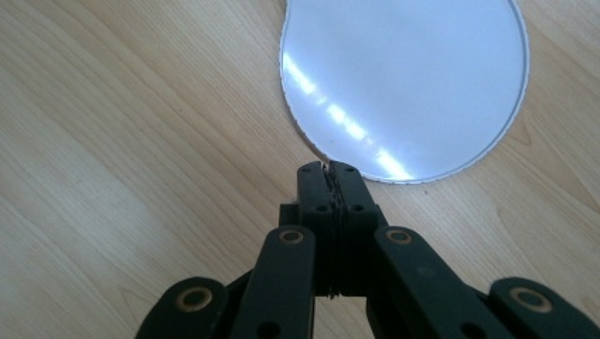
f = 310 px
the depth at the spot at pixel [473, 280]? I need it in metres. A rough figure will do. 0.22 meters
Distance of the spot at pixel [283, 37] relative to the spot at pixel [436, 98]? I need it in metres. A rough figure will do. 0.11 meters
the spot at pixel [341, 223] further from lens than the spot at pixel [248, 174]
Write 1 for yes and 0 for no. 0
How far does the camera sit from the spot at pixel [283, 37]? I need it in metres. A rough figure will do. 0.21 meters
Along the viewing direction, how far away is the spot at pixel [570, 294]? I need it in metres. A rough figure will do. 0.22 meters
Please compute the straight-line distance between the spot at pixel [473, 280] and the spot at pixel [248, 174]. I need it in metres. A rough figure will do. 0.18 meters
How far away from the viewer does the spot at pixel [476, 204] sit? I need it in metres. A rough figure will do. 0.22 meters
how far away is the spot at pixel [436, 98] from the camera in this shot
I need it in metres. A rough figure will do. 0.21 meters
